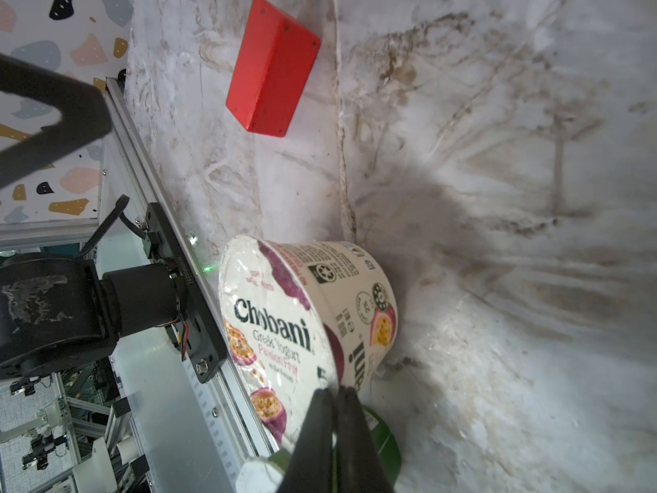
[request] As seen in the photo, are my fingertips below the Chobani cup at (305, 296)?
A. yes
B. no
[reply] A. yes
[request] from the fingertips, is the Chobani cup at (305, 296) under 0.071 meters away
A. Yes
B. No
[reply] A. Yes
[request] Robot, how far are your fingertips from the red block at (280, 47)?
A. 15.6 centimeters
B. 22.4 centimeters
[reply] A. 15.6 centimeters
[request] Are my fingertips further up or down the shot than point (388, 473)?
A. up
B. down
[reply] A. up
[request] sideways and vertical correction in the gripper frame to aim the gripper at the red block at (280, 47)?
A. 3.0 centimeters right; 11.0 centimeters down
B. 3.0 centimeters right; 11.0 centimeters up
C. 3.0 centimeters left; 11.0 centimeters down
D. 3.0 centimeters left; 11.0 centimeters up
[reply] D. 3.0 centimeters left; 11.0 centimeters up
